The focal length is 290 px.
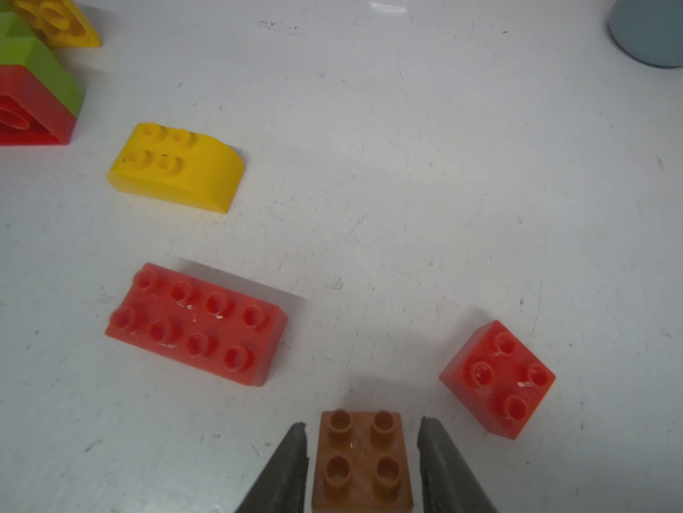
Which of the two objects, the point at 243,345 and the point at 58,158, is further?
the point at 58,158

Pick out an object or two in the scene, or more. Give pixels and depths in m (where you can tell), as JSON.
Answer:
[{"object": "small red brick", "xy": [496, 380], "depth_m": 0.112}, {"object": "brown brick", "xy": [361, 461]}]

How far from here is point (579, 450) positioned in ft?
0.386

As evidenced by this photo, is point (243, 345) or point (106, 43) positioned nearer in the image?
point (243, 345)

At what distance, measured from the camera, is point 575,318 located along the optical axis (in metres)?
0.138

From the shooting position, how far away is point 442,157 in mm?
173

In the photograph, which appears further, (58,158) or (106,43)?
(106,43)

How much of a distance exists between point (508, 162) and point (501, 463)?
0.485ft

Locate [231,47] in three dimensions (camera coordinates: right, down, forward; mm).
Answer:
(-78, -136, 205)

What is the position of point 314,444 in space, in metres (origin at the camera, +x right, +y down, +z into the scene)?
(-0.011, 0.073, 0.117)

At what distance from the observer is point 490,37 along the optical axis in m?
0.218

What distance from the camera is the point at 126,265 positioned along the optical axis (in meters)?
0.142

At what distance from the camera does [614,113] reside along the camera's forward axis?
0.626 ft

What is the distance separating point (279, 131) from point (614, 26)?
0.265 metres

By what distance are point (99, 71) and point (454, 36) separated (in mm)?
248

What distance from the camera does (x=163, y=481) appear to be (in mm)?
110

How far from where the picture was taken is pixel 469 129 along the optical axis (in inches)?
7.19

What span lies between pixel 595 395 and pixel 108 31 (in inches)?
13.90
